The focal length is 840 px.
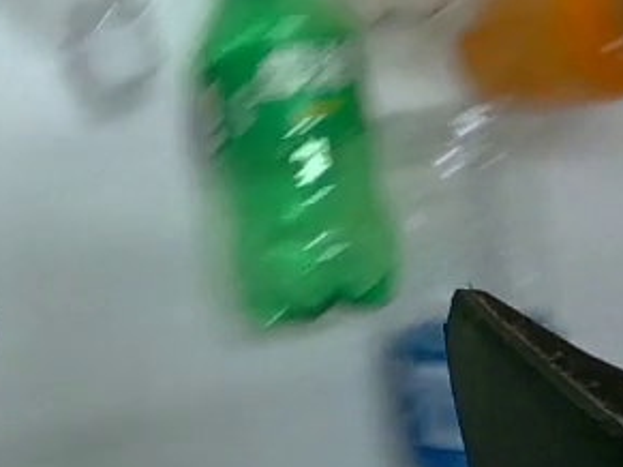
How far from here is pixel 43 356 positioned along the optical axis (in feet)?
1.077

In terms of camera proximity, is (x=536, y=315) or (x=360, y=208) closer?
(x=360, y=208)

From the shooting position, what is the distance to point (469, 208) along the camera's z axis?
37.6 cm

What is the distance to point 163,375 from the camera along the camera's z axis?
1.124 ft

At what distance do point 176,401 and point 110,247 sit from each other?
2.74 inches

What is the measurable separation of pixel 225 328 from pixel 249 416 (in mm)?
39

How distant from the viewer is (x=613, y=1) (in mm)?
286

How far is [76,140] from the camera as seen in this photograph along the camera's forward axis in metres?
0.325

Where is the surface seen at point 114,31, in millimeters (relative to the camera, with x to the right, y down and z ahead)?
(-69, -71, 290)

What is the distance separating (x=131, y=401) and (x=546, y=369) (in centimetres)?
26.1

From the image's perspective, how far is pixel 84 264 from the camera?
330 mm

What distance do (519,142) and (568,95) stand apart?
5.8 centimetres

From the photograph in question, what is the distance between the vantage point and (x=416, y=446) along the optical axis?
13.45 inches

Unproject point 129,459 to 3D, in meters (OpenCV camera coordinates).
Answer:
(-0.075, 0.093, 0.342)

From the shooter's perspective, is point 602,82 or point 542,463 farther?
point 602,82

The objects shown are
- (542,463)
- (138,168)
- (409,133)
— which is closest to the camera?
(542,463)

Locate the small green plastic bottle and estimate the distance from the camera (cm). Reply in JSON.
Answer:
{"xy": [290, 172], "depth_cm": 29.4}

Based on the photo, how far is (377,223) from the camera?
30.6 centimetres
